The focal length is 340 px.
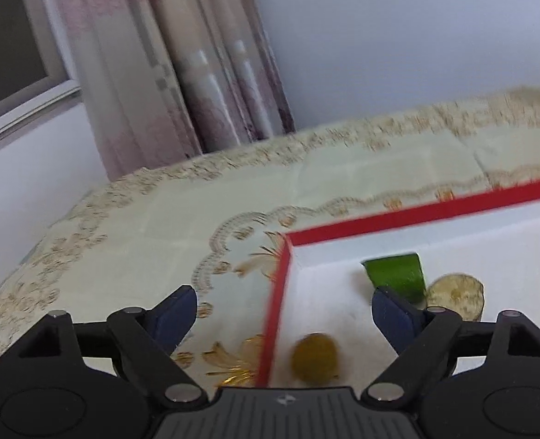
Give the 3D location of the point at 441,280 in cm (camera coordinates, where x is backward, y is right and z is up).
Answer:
(-17.6, 9.6, -3.5)

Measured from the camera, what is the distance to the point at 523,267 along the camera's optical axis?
0.194 m

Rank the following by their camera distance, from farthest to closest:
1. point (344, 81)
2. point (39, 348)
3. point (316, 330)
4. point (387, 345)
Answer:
point (344, 81) → point (316, 330) → point (387, 345) → point (39, 348)

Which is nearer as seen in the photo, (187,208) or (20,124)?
(187,208)

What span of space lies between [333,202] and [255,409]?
305 mm

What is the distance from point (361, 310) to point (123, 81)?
763mm

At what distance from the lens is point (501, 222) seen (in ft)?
0.753

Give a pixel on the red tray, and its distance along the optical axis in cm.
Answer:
(449,207), 23.7 cm

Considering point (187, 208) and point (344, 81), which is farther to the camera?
point (344, 81)

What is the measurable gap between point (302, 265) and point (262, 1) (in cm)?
113.5

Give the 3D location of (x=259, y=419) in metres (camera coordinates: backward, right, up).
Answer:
(-0.054, -0.002, -0.036)

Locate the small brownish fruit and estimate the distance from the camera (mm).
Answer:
(315, 357), 178 mm

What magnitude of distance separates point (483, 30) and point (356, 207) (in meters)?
0.930

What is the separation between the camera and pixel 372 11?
927 millimetres

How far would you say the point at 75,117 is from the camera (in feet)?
2.696

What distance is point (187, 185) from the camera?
0.504 m

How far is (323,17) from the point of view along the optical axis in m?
1.014

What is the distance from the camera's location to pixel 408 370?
0.215ft

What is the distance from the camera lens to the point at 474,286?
0.164 m
